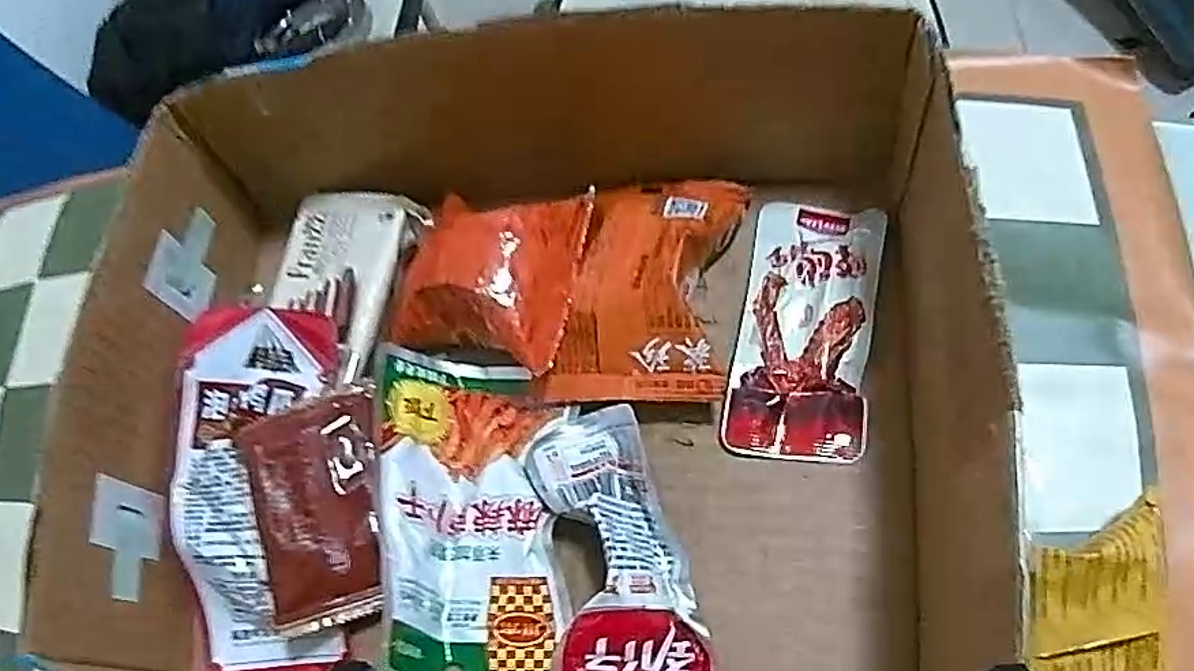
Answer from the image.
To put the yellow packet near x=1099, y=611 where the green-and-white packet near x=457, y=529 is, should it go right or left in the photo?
left

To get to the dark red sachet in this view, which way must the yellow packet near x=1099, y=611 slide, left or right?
left

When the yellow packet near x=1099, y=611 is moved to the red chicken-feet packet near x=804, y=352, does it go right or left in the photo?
left

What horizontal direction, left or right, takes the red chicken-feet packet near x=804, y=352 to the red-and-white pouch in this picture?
left

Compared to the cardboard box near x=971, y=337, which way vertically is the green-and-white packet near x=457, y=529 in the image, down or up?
down

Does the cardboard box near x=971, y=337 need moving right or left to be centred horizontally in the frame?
left

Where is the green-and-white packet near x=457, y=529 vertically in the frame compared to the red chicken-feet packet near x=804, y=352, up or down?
down

